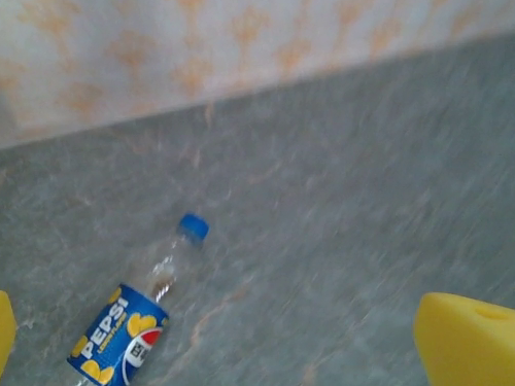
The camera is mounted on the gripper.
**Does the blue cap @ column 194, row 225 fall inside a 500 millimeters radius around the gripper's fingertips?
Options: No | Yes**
Yes

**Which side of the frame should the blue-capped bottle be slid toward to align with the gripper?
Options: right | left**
right

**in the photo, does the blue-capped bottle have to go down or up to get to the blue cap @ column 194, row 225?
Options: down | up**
up

